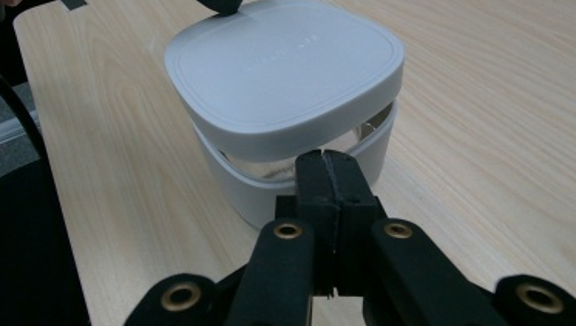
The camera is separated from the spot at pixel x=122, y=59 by 31.7 cm.
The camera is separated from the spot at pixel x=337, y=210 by 8.0 cm.
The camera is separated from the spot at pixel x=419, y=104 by 26.0 cm.
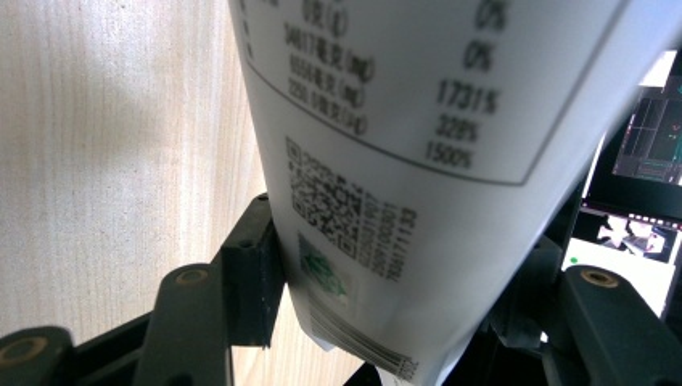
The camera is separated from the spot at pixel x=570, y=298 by 6.6 cm.
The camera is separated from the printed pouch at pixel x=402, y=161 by 4.8 cm.
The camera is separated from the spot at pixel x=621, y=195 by 142.4 cm.
